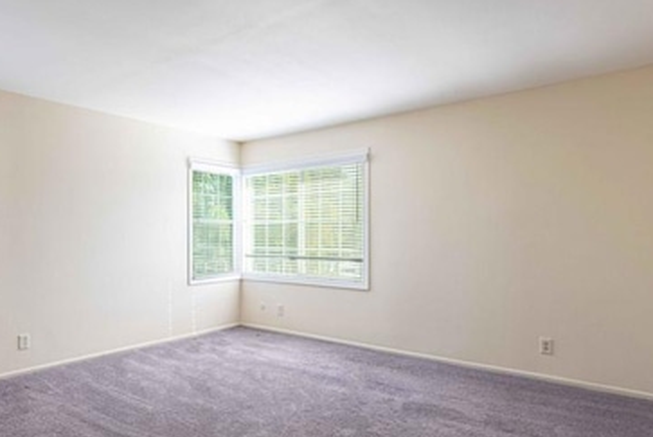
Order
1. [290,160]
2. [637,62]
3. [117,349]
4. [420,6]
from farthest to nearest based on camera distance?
[290,160] → [117,349] → [637,62] → [420,6]

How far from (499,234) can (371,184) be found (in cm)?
134

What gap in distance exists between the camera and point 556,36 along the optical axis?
3430 mm

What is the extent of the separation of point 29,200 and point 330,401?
301 centimetres

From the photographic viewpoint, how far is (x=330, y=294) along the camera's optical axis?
560 centimetres

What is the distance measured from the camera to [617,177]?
416 cm

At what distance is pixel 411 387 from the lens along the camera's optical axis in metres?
4.03

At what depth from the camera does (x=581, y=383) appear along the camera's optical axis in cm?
422

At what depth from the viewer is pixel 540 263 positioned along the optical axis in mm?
4441

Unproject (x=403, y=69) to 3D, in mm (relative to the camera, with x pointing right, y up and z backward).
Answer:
(537, 1099, -3875)

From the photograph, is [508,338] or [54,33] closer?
[54,33]

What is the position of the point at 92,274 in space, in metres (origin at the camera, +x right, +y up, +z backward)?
(-2.26, -0.54, -4.53)

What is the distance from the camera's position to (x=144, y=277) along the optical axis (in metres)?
5.06

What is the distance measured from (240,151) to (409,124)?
7.37 feet

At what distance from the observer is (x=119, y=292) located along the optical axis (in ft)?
15.7

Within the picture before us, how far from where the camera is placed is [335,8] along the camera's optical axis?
9.24 ft

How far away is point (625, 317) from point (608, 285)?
252 mm

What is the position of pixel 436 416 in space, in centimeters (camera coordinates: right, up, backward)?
(69, -131, -343)

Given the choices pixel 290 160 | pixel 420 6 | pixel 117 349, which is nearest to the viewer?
pixel 420 6

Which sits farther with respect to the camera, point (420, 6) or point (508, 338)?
point (508, 338)

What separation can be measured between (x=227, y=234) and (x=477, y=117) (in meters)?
3.18

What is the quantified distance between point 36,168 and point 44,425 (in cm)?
227

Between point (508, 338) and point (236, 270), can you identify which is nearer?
point (508, 338)
